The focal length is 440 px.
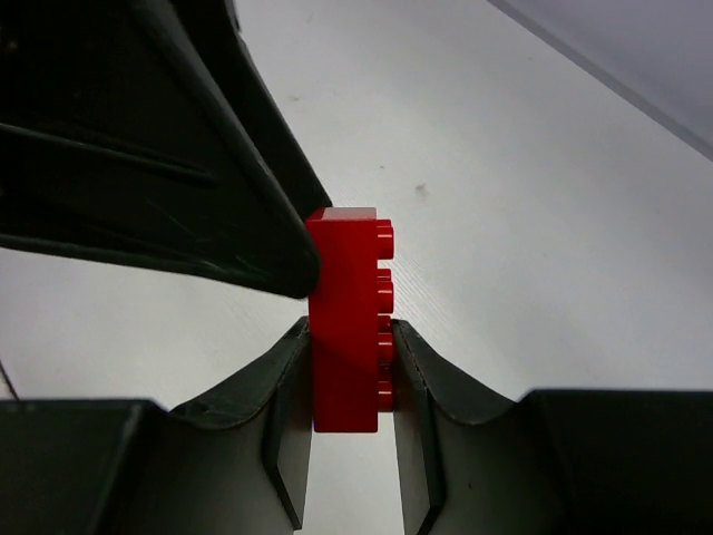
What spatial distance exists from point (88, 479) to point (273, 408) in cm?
5.0

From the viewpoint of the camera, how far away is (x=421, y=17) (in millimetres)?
559

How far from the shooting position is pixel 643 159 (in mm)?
466

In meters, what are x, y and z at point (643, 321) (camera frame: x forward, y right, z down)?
(0.404, 0.271, 0.052)

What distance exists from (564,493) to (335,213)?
0.344 feet

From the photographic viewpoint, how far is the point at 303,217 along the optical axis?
0.17 m

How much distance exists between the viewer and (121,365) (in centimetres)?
41.7

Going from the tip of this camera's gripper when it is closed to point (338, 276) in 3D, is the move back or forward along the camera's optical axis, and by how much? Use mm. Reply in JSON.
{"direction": "back", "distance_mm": 31}

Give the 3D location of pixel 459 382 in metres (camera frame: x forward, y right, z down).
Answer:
(0.088, 0.021, 0.023)

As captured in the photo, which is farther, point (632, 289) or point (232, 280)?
point (632, 289)

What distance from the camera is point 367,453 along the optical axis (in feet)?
1.24

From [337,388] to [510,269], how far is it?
348mm

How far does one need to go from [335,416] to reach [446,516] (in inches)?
2.36

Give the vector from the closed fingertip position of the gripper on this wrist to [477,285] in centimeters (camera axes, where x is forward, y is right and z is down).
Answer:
(27.7, 12.1, -0.1)

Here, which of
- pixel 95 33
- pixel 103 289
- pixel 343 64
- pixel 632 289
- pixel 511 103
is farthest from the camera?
pixel 343 64

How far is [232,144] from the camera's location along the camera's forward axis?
94 mm

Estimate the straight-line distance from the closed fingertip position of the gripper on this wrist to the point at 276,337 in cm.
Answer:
28.3

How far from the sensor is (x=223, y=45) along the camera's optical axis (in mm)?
142

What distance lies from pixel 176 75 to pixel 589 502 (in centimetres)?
9.4

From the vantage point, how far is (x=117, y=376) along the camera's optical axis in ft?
1.35

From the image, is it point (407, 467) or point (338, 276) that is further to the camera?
point (338, 276)

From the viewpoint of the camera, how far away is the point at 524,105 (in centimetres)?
50.0

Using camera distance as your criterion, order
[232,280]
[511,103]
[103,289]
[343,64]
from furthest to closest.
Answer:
[343,64], [511,103], [103,289], [232,280]

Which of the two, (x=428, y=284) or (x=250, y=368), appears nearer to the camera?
(x=250, y=368)

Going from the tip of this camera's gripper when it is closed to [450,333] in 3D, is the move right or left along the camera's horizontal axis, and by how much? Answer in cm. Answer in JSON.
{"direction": "right", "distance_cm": 9.2}

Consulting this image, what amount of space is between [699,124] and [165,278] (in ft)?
1.97

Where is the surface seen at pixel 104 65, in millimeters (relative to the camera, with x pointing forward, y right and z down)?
(86, -49, -40)
